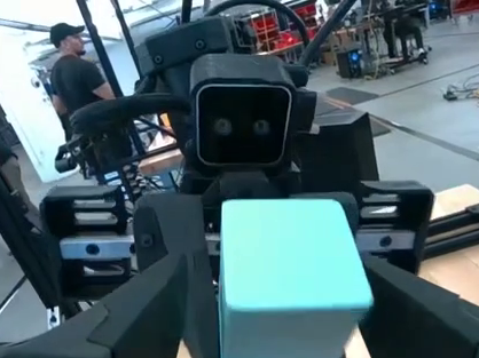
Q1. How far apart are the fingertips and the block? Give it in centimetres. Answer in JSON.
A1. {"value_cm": 3.8}

